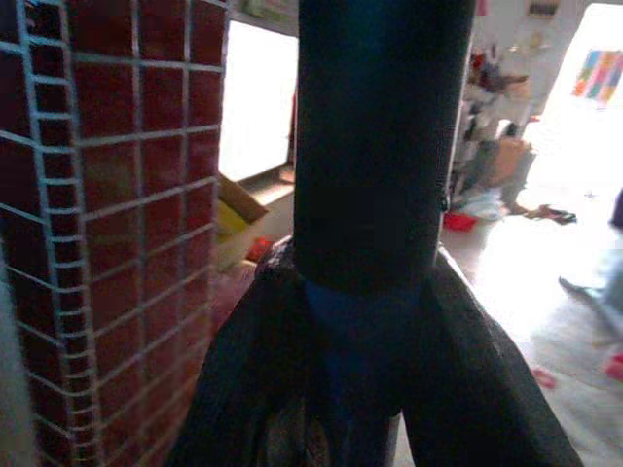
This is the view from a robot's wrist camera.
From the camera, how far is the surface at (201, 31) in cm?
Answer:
30 cm.
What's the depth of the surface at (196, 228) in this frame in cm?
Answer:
38 cm.
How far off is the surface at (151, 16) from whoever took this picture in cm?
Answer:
25 cm.
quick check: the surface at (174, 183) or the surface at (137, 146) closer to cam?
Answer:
The surface at (137, 146).
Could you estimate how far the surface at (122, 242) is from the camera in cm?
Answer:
29 cm.
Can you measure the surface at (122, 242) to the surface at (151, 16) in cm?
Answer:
15 cm.
